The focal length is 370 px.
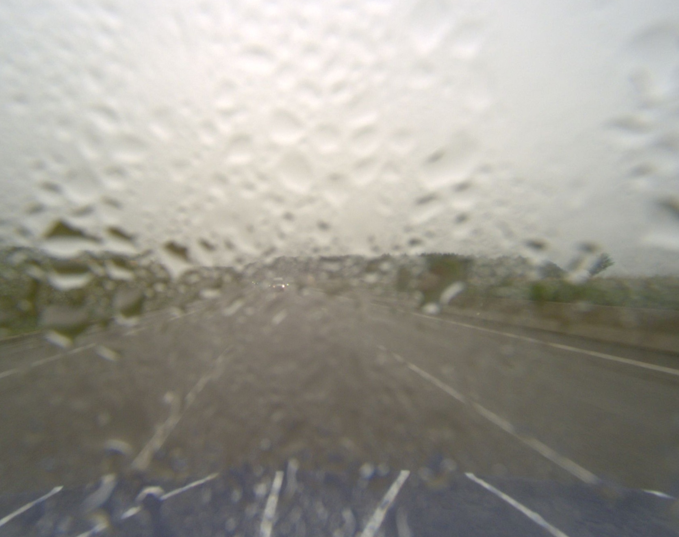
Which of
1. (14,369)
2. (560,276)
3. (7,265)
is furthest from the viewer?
(560,276)

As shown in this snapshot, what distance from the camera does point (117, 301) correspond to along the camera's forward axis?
23.7m

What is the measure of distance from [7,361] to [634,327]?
45.3 ft

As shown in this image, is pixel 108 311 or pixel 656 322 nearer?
pixel 656 322

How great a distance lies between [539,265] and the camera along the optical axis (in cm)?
5274

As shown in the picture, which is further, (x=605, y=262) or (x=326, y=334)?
(x=605, y=262)

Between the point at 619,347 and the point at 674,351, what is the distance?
100 cm

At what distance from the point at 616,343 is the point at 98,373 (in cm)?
1075

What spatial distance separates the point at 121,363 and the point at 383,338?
22.2 ft

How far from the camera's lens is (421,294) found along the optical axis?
20.7 metres

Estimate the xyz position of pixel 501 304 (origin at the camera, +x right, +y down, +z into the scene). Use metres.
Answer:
(5.18, 1.24, 13.27)

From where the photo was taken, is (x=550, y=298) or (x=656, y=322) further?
(x=550, y=298)

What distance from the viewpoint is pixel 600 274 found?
38.8 metres

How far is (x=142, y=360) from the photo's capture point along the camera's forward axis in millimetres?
7599

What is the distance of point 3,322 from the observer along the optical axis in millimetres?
12923

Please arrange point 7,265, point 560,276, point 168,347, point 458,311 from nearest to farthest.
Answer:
point 168,347
point 458,311
point 7,265
point 560,276

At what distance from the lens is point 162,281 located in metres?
40.2

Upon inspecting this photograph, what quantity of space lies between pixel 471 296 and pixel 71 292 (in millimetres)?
20117

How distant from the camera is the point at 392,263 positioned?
3.18m

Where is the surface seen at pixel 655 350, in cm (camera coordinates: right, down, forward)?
(586, 159, 807)

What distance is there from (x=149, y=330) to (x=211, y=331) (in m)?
2.57

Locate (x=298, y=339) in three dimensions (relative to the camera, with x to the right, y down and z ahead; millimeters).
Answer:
(-1243, 2024, 10363)

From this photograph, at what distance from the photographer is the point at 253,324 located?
14.6m
